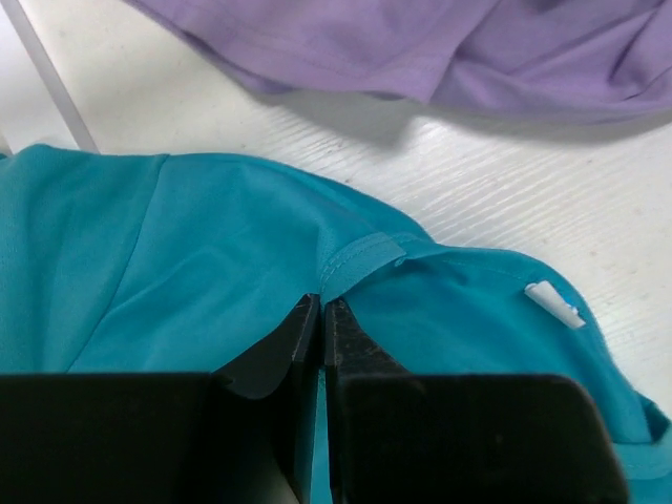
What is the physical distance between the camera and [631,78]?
194 millimetres

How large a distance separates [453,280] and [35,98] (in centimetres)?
21.8

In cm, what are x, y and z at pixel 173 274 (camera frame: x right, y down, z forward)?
(-7.6, 0.8, 18.9)

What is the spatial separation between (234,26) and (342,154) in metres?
0.081

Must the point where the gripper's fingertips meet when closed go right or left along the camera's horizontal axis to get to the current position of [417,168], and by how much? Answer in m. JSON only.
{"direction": "right", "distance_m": 0.046}

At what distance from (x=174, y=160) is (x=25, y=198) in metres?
0.066

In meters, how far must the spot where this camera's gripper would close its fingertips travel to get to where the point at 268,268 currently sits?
0.048

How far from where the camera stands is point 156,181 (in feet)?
0.655

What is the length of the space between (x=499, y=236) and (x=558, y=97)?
0.070 meters

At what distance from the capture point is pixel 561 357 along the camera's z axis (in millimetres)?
199

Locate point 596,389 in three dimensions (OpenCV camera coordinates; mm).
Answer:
(122, 62, 192)

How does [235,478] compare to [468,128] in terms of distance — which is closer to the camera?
[235,478]

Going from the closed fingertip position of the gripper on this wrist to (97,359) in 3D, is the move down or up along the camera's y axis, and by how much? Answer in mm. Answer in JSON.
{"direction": "down", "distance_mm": 29}

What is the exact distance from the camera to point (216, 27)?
19.9 centimetres

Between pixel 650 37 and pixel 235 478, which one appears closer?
pixel 235 478

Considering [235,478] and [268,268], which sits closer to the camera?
[235,478]

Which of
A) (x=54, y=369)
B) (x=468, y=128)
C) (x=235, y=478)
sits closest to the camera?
(x=235, y=478)

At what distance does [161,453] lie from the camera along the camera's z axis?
3.0 cm

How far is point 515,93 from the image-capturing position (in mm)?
187

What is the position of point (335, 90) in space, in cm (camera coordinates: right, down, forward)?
(-0.2, -7.1, 17.5)

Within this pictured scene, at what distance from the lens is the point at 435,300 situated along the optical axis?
7.75 inches

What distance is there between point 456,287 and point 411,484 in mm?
179

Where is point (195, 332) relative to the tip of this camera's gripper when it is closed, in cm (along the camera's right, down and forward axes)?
(-5.9, 1.7, 3.5)

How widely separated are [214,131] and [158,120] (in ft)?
0.099

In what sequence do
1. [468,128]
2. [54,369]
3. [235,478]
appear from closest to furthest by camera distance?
[235,478]
[54,369]
[468,128]

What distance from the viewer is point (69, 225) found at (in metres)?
0.190

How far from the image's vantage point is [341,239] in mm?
160
